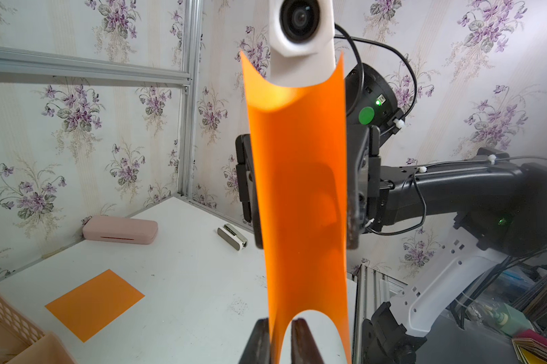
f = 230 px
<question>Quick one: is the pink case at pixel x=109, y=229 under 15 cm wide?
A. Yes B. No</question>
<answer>A.</answer>
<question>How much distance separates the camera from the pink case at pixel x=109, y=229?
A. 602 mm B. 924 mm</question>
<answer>A.</answer>
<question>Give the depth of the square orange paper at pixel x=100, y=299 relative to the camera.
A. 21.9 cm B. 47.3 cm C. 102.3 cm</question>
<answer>B.</answer>
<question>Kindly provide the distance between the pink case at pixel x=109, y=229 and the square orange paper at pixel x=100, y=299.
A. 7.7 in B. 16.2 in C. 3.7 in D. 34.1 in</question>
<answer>A.</answer>
